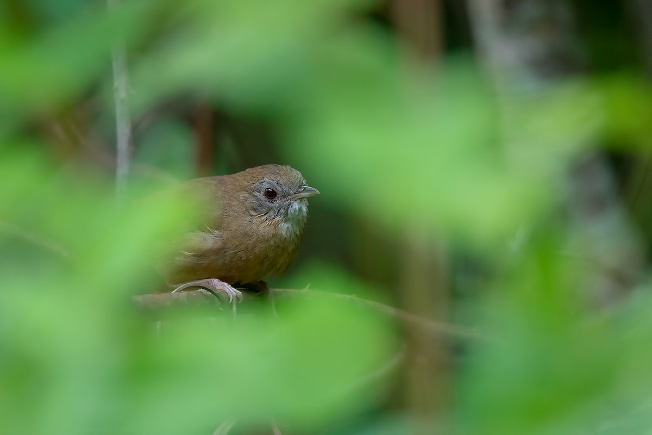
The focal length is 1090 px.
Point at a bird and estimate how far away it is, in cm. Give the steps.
Location: (241, 229)
Edges: (173, 291), (300, 173)
Span in the image = √((300 − 173)² + (291 − 173)²) = 173 px
True span ≈ 8.3 cm
Distance = focal length × true span / span in the image = 1090 × 8.3 / 173 = 52.3 cm
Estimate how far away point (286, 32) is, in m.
0.33
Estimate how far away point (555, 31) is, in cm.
60.2
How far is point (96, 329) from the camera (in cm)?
26.7
